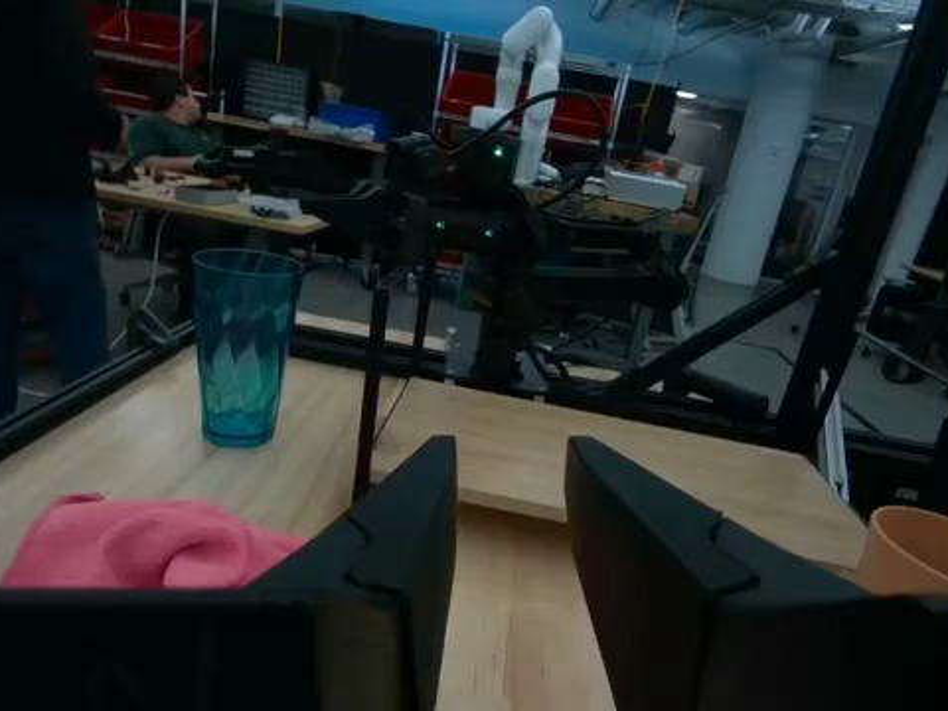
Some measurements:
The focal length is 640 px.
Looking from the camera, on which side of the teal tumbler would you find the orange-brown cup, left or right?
right
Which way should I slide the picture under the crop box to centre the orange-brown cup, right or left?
left
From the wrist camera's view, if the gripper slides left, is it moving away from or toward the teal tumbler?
toward
